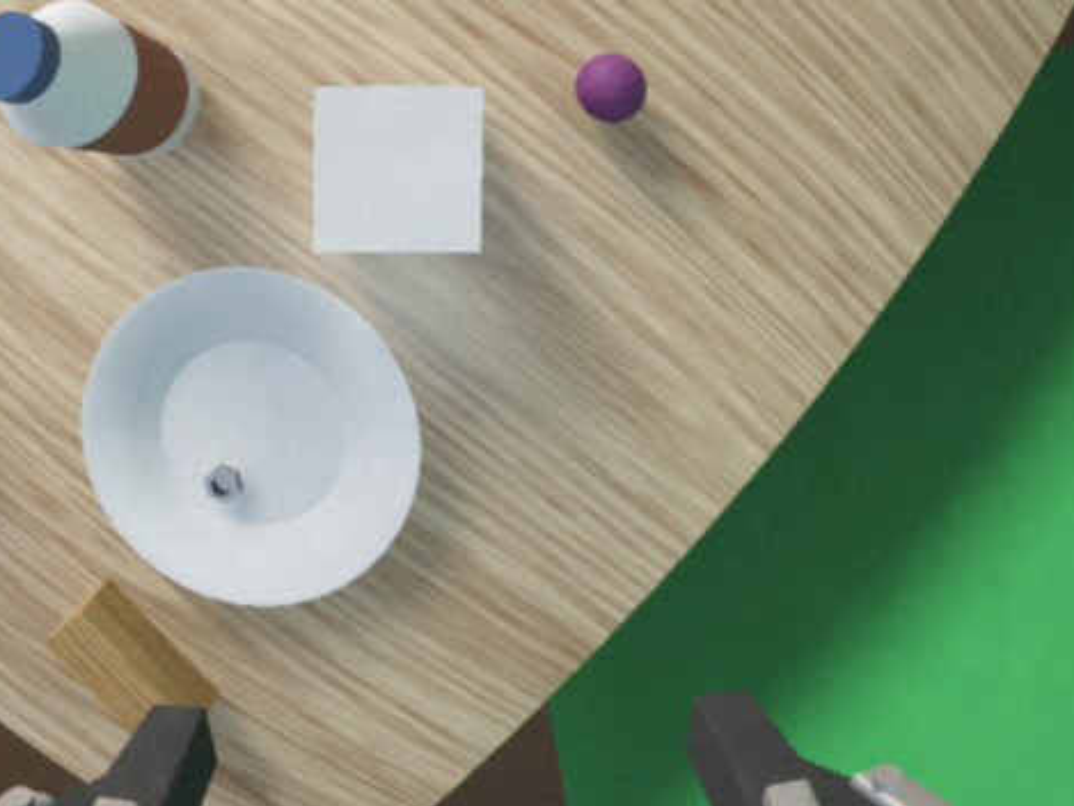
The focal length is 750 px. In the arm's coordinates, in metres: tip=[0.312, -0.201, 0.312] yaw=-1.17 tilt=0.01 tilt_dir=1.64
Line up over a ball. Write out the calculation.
Ball: pixel (610, 88)
Where the gripper would land: (449, 394)
Offset right in the image ~ 0.068 m
Offset up in the image ~ 0.135 m
Image right, in the arm's axes = (cos(yaw), sin(yaw)) = (cos(-1.17), sin(-1.17)) = (0.390, -0.921)
Image up, in the arm's axes = (-sin(yaw), cos(yaw)) = (0.921, 0.390)
Move = offset right * image right + offset up * image up = 0.068 * (0.390, -0.921) + 0.135 * (0.921, 0.390) = (0.151, -0.010) m
New position = tip + move = (0.312, -0.201) + (0.151, -0.010) = (0.463, -0.211) m
Distance to move = sqrt(0.151**2 + (-0.010)**2) = 0.151 m
Lined up before moving (within 0.02 m)? 0.151 >= 0.02, so no
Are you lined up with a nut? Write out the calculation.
Nut: pixel (216, 488)
Where the gripper would land: (449, 394)
Offset right in the image ~ -0.113 m
Offset up in the image ~ -0.042 m
Image right, in the arm's axes = (cos(yaw), sin(yaw)) = (cos(-1.17), sin(-1.17)) = (0.390, -0.921)
Image up, in the arm's axes = (-sin(yaw), cos(yaw)) = (0.921, 0.390)
Move = offset right * image right + offset up * image up = -0.113 * (0.390, -0.921) + (-0.042) * (0.921, 0.390) = (-0.083, 0.088) m
New position = tip + move = (0.312, -0.201) + (-0.083, 0.088) = (0.229, -0.113) m
Distance to move = sqrt((-0.083)**2 + 0.088**2) = 0.121 m
Lined up (within 0.02 m)? 0.121 >= 0.02, so no
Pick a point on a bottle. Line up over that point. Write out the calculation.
Bottle: pixel (83, 81)
Where the gripper would land: (449, 394)
Offset right in the image ~ -0.121 m
Offset up in the image ~ 0.136 m
Image right, in the arm's axes = (cos(yaw), sin(yaw)) = (cos(-1.17), sin(-1.17)) = (0.390, -0.921)
Image up, in the arm's axes = (-sin(yaw), cos(yaw)) = (0.921, 0.390)
Move = offset right * image right + offset up * image up = -0.121 * (0.390, -0.921) + 0.136 * (0.921, 0.390) = (0.078, 0.164) m
New position = tip + move = (0.312, -0.201) + (0.078, 0.164) = (0.390, -0.037) m
Distance to move = sqrt(0.078**2 + 0.164**2) = 0.182 m
Lined up before moving (within 0.02 m)? 0.182 >= 0.02, so no
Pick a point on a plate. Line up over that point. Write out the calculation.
Plate: pixel (259, 415)
Where the gripper would land: (449, 394)
Offset right in the image ~ -0.089 m
Offset up in the image ~ -0.007 m
Image right, in the arm's axes = (cos(yaw), sin(yaw)) = (cos(-1.17), sin(-1.17)) = (0.390, -0.921)
Image up, in the arm's axes = (-sin(yaw), cos(yaw)) = (0.921, 0.390)
Move = offset right * image right + offset up * image up = -0.089 * (0.390, -0.921) + (-0.007) * (0.921, 0.390) = (-0.041, 0.079) m
New position = tip + move = (0.312, -0.201) + (-0.041, 0.079) = (0.271, -0.122) m
Distance to move = sqrt((-0.041)**2 + 0.079**2) = 0.089 m
Lined up before moving (within 0.02 m)? 0.089 >= 0.02, so no
